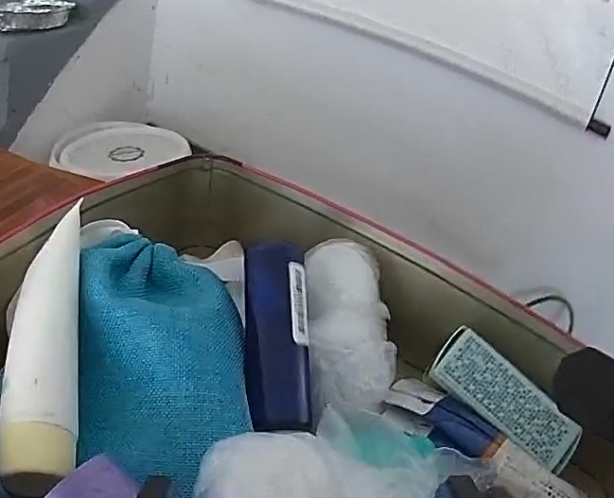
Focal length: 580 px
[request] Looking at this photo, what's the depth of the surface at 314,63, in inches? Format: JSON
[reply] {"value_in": 46.0}
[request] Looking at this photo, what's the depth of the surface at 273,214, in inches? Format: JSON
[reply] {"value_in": 10.4}
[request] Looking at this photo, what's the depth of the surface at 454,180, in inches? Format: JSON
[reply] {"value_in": 43.6}
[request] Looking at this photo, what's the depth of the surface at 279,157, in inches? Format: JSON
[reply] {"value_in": 52.2}
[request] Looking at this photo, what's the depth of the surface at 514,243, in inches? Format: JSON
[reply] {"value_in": 42.9}
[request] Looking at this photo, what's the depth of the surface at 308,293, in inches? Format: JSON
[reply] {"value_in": 8.8}
